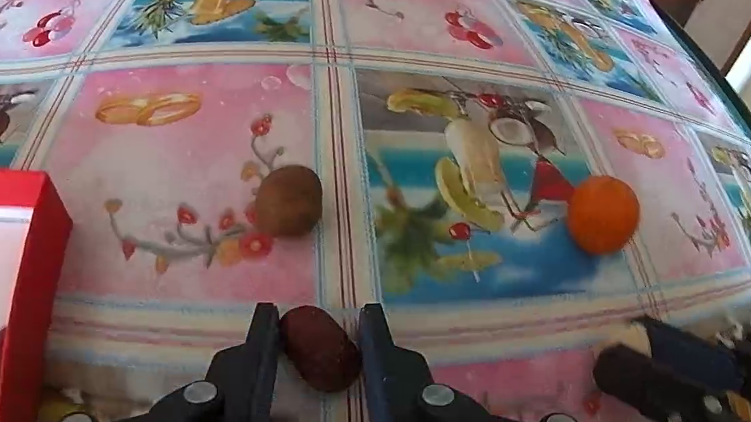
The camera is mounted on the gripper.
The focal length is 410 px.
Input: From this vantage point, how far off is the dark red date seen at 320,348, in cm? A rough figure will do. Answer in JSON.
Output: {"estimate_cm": 11}
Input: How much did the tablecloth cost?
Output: The photo can't tell me that.
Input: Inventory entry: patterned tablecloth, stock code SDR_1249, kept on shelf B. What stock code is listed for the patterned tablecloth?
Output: The stock code listed is SDR_1249.
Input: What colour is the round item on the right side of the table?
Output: Orange.
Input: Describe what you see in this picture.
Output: A table is covered with a patterned cloth printed with squares of fruit, drinks, rings and flowers. A few small round or oval items lie on it, and the dark jaws of a gripper are at the bottom, around one of them. Part of a red box or tray shows at the left edge.
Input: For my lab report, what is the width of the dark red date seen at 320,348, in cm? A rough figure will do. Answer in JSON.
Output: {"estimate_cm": 2}
